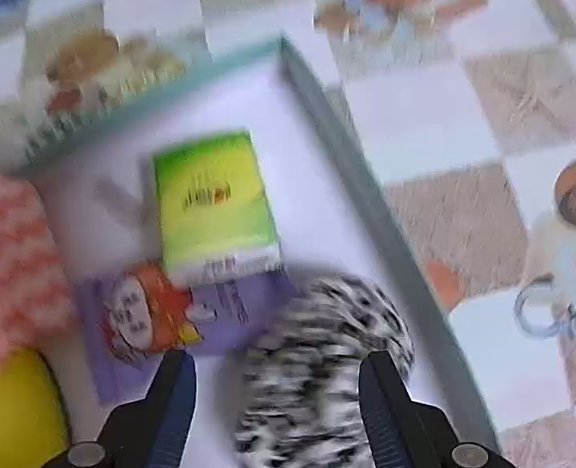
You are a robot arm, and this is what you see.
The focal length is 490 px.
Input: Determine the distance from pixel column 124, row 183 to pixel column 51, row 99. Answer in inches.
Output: 3.6in.
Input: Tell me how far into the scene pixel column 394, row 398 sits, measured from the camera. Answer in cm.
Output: 9.5cm.
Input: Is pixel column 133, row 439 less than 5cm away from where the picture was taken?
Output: No.
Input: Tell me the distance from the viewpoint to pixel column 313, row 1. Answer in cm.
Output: 26.4cm.
